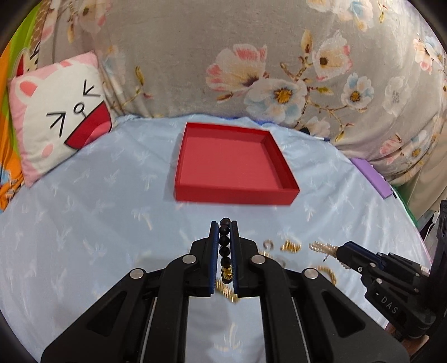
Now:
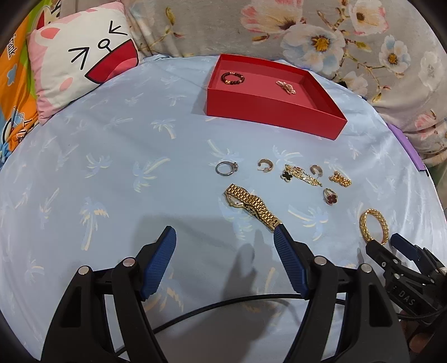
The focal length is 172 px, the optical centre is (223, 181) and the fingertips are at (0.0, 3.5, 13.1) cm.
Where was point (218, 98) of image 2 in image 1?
[185, 190]
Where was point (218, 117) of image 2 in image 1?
[186, 203]
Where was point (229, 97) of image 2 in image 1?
[193, 189]
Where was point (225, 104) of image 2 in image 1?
[191, 193]
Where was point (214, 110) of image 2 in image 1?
[182, 197]
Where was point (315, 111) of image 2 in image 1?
[270, 191]
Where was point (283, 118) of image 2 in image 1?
[242, 199]
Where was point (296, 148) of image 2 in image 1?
[252, 226]
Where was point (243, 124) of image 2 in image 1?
[207, 209]
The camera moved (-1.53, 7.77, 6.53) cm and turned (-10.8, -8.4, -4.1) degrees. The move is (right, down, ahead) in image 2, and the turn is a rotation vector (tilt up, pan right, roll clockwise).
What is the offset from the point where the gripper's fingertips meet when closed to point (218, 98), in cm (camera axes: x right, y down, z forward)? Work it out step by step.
Match in image 1: (185, 190)
Lens distortion: too large to triangulate
Depth ≈ 23.1 cm
Right of the camera ≈ -0.7 cm
Down from the camera ≈ -12.1 cm
From the fingertips = (right, down, depth) - fingertips = (-0.7, -12.1, 23.1) - (0.0, 3.5, 13.1) = (-0.7, -15.6, 10.0) cm
Would the fingertips close on that exact spot? no
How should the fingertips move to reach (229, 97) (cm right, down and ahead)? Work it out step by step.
Match in image 1: (193, 189)
Lens distortion: too large to triangulate
Depth ≈ 22.8 cm
Right of the camera ≈ 0.8 cm
Down from the camera ≈ -12.2 cm
From the fingertips = (right, down, depth) - fingertips = (0.8, -12.2, 22.8) - (0.0, 3.5, 13.1) = (0.8, -15.7, 9.7) cm
Would the fingertips close on that exact spot? no
